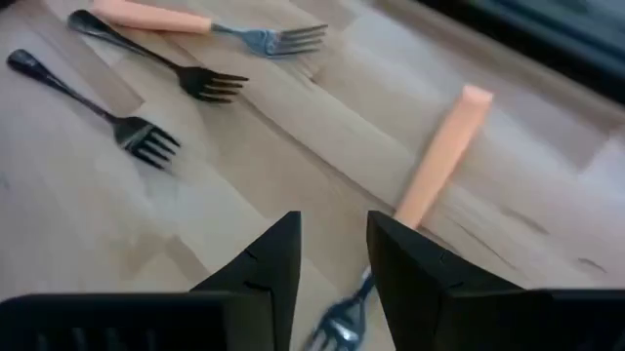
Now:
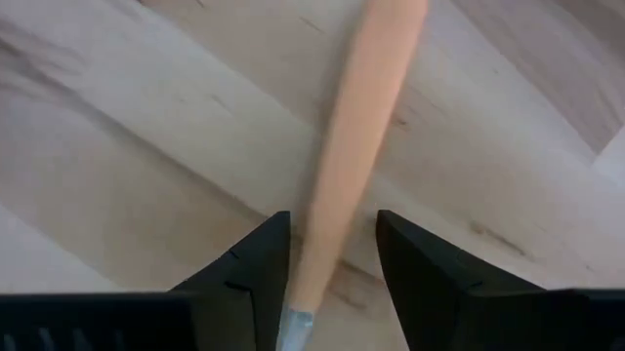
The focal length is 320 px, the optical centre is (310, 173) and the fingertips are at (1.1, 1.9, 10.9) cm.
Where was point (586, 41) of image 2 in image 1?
[569, 116]
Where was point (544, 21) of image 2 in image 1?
[542, 106]
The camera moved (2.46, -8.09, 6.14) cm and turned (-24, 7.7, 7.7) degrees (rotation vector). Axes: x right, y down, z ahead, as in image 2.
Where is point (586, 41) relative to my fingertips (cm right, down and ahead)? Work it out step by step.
Same point in image 1: (569, 116)
Lens distortion: small
Corrected for the turn = (569, 116) rotated by (24, -7.7, -7.7) degrees = (527, -66)
Shift in y = -66 − 41 = -107 px
Pixels from centre = -66 − 173 = -239 px
Depth = (focal length × move down − pixels from centre × move ahead) / shift = (320 × (-8.09) − (-239) × 6.14) / (-107) = (-2588.8 − (-1467.46)) / (-107) = -1121.34 / (-107) = 10.5 cm
Right of the camera ≈ 9.2 cm
Down from the camera ≈ -4.4 cm
Offset = (right, down, depth) − fingertips = (9.2, -4.4, 10.5) − (1.1, 1.9, 10.9) = (8.1, -6.3, -0.4) cm
Would closing now pinch that exact spot? no
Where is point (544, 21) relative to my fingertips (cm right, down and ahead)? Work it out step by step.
Same point in image 1: (542, 106)
Lens distortion: small
Corrected for the turn = (542, 106) rotated by (24, -7.7, -7.7) degrees = (501, -78)
Shift in y = -78 − 21 = -99 px
Pixels from centre = -78 − 173 = -251 px
Depth = (focal length × move down − pixels from centre × move ahead) / shift = (320 × (-8.09) − (-251) × 6.14) / (-99) = (-2588.8 − (-1541.14)) / (-99) = -1047.66 / (-99) = 10.6 cm
Right of the camera ≈ 7.9 cm
Down from the camera ≈ -5.1 cm
Offset = (right, down, depth) − fingertips = (7.9, -5.1, 10.6) − (1.1, 1.9, 10.9) = (6.8, -7.0, -0.3) cm
Would closing now pinch that exact spot? no
